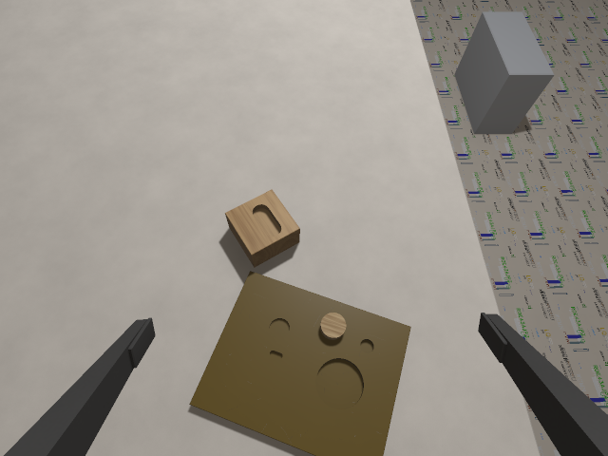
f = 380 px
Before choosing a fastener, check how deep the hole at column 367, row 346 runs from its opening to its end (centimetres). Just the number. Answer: 0.5
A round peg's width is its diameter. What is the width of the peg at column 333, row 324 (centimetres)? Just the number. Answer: 2.7
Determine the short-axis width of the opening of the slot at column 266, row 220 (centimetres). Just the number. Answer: 2.0
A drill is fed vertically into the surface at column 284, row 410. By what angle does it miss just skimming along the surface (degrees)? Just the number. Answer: 90
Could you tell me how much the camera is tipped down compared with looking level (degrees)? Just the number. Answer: 61
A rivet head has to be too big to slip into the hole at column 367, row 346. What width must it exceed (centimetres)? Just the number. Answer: 1.5
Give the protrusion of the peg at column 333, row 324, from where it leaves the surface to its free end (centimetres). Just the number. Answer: 1.0
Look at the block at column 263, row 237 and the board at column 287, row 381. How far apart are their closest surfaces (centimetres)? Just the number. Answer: 0.8
